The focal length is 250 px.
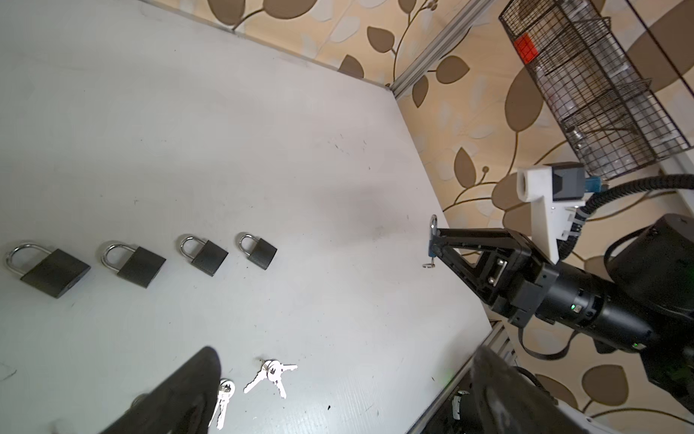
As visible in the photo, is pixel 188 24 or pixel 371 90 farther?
pixel 371 90

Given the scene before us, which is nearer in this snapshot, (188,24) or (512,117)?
(188,24)

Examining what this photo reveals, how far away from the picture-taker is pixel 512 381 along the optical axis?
7.2cm

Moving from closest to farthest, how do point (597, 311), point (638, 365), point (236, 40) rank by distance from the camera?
1. point (597, 311)
2. point (236, 40)
3. point (638, 365)

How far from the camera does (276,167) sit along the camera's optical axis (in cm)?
42.2

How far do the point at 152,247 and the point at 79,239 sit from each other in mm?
58

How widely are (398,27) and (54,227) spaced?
0.73 metres

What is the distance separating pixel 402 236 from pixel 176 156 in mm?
431

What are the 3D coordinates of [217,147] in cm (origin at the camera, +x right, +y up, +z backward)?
(-19.2, 9.6, -37.2)

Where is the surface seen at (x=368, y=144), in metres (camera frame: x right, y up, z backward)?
(0.051, 0.164, -0.609)

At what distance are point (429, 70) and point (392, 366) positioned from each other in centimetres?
76.7

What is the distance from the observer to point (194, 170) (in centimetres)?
33.9

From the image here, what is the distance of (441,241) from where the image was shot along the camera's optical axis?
27.6 cm

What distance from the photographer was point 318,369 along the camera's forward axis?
13.40 inches

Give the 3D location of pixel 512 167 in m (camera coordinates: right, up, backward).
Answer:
(0.423, 0.119, -0.639)

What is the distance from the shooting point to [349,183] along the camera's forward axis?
518 mm

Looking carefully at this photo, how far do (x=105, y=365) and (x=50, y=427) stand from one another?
44 millimetres

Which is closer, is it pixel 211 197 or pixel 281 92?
pixel 211 197

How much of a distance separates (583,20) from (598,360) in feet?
2.20

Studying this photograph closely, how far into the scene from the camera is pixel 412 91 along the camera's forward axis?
32.41 inches

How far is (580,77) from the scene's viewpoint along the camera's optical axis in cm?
49.7

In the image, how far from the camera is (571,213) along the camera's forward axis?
232 mm

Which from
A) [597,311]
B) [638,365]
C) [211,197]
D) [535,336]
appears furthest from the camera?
[535,336]
